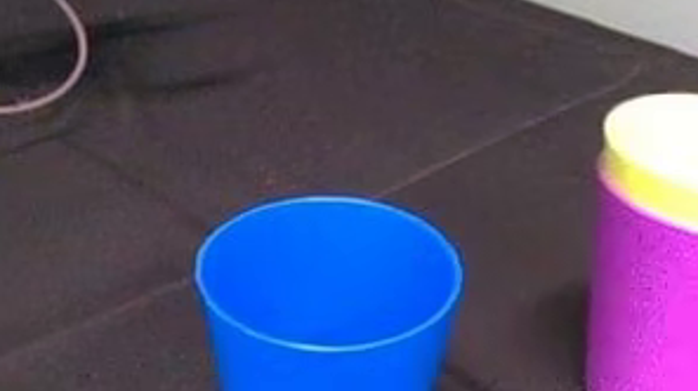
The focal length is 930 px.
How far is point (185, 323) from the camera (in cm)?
33.1
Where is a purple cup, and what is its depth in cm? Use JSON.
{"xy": [687, 300], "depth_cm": 25.2}
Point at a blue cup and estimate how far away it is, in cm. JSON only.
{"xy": [331, 293], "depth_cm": 26.3}
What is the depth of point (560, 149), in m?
0.46
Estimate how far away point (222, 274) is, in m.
0.23
